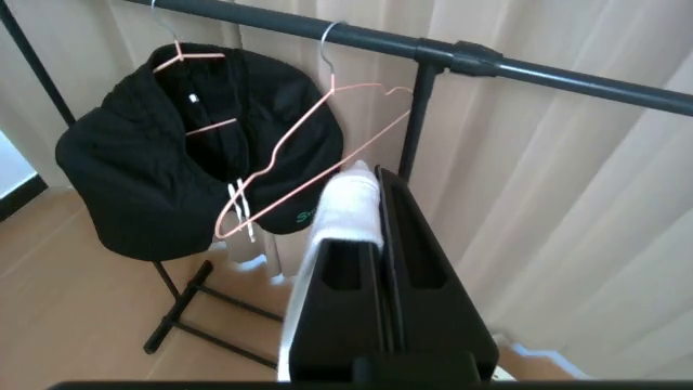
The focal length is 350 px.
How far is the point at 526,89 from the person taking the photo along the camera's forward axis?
25.10 inches

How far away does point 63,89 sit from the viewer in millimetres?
1142

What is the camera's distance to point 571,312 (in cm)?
107.8

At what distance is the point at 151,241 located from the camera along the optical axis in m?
0.704

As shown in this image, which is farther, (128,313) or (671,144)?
(128,313)

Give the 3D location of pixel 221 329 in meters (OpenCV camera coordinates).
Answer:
(-0.474, 0.510, 1.335)

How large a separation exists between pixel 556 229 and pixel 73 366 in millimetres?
1592

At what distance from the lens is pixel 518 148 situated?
731 mm

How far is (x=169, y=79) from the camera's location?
0.529 m

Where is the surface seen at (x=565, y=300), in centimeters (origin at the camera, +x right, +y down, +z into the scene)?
(66.3, 31.3, 104.8)

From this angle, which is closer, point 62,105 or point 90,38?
point 62,105

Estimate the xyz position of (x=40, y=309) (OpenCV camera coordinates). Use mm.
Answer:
(-1174, 434, 1332)

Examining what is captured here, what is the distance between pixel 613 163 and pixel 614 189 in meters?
0.072

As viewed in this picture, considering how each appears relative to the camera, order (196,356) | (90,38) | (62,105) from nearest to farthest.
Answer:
1. (62,105)
2. (90,38)
3. (196,356)

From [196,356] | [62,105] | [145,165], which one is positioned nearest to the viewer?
[145,165]

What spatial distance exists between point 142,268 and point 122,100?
3.933 ft

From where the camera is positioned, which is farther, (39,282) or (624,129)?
(39,282)

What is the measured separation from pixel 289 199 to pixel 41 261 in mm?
1372

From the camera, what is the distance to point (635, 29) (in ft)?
1.689

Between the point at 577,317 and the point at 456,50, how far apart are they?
109.1cm

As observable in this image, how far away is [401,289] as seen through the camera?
0.081 m

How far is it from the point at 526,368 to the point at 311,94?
131.0 cm

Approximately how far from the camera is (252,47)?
2.427ft
